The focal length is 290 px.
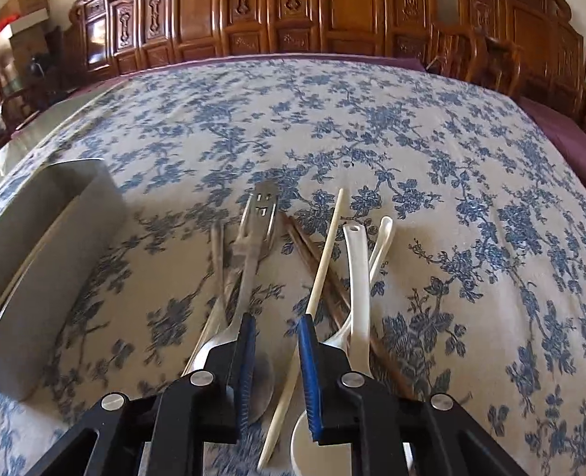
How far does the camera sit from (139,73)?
114.6cm

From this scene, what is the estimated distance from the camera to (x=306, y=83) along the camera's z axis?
0.43 meters

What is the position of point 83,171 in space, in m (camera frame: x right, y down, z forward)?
(-0.196, -0.066, 0.218)

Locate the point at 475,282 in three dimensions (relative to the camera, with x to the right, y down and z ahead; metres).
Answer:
(0.128, 0.029, 0.173)

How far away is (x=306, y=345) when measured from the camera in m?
0.10

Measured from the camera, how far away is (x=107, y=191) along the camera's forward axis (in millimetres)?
199

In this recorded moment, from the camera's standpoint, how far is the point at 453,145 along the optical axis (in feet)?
0.96

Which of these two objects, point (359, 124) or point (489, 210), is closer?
point (489, 210)

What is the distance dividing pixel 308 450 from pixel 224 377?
0.07 m

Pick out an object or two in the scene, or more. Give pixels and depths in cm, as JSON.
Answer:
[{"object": "table", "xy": [468, 170], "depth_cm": 26.1}, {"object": "tray", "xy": [90, 236], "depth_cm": 18.5}, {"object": "cream chopstick", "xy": [321, 264], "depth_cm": 18.3}]

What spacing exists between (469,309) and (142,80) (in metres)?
0.78

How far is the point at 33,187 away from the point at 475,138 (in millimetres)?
522

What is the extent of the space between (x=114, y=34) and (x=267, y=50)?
3.090 feet

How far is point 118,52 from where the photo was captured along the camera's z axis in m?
1.16

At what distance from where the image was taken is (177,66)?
108.8cm

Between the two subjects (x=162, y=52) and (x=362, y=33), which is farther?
(x=162, y=52)

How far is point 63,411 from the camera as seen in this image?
116mm

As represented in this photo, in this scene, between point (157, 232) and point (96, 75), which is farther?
point (96, 75)
